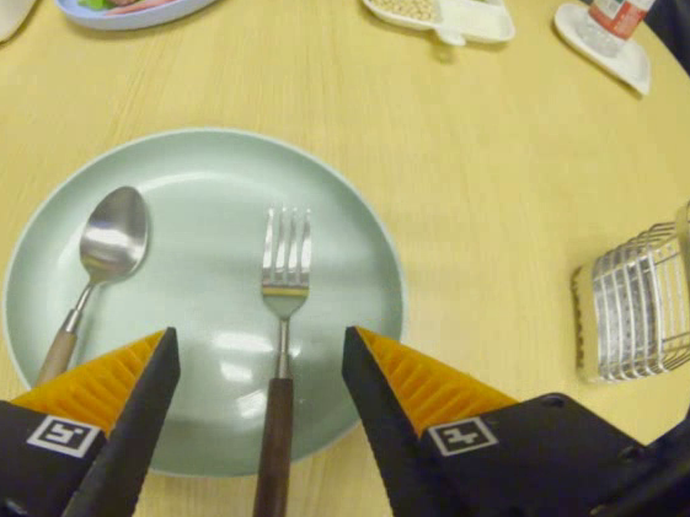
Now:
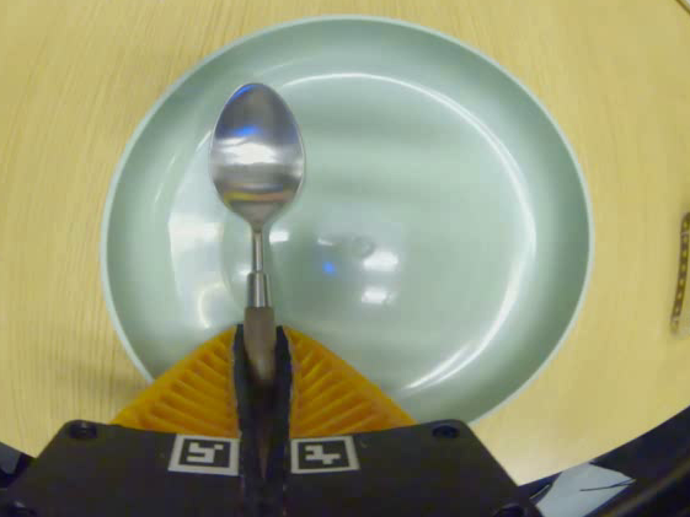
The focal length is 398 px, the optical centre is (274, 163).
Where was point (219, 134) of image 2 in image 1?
[89, 225]
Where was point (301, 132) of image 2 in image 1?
[153, 223]
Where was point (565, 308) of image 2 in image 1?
hidden
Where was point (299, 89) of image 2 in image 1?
[160, 187]
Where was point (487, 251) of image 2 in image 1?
[309, 321]
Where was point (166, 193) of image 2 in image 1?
[53, 265]
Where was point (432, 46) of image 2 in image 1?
[260, 150]
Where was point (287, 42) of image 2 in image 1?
[144, 154]
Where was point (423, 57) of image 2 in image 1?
[254, 159]
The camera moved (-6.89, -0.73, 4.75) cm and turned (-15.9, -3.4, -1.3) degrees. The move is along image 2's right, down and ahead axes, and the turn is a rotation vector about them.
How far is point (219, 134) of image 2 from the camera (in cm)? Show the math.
In image 1: (89, 225)
Lens distortion: too large to triangulate
Estimated depth: about 16.9 cm
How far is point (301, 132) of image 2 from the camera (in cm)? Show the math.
In image 1: (153, 223)
Lens distortion: too large to triangulate
Estimated depth: about 18.0 cm
